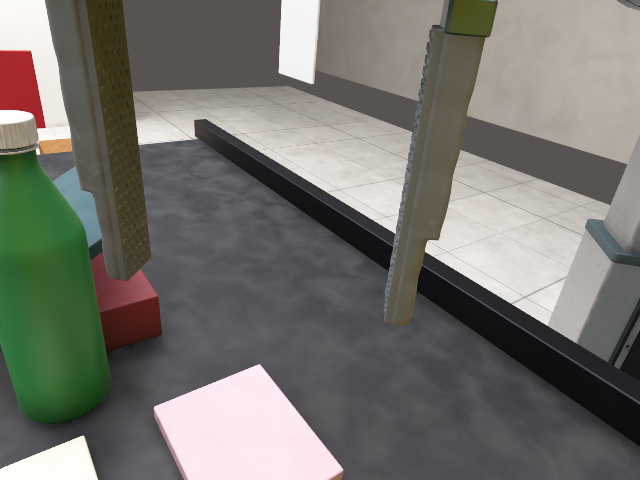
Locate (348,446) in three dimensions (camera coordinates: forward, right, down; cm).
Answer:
(38.0, 2.3, 16.9)

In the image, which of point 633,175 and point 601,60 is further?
point 601,60

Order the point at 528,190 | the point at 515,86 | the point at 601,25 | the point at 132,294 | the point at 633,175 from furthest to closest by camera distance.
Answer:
1. the point at 515,86
2. the point at 601,25
3. the point at 528,190
4. the point at 633,175
5. the point at 132,294

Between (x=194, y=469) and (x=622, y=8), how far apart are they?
5.452 m

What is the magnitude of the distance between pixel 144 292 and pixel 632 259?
0.652 metres

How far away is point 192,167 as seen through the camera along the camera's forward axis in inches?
36.06

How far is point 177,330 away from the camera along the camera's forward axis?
0.487 m

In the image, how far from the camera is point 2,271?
0.303 metres

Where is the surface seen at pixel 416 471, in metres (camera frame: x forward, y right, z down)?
(0.365, 0.076, 0.182)

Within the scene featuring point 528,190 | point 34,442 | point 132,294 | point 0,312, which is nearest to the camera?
point 0,312

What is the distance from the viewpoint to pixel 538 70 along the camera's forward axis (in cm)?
507.4

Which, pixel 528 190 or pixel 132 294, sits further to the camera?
pixel 528 190

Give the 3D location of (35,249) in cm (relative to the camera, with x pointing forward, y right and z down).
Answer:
(30.4, -18.6, 0.6)

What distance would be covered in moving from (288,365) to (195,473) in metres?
0.143

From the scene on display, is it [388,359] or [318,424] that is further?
[388,359]

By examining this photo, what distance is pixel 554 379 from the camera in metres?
0.458

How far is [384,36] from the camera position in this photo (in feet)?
22.296

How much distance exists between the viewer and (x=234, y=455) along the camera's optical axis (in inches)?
13.70

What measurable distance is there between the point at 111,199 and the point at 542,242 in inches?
118.30

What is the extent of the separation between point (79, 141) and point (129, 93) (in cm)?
2.9

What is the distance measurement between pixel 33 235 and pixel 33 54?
429.3 cm

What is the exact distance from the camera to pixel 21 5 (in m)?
3.554

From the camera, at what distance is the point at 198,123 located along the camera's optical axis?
106.2 cm
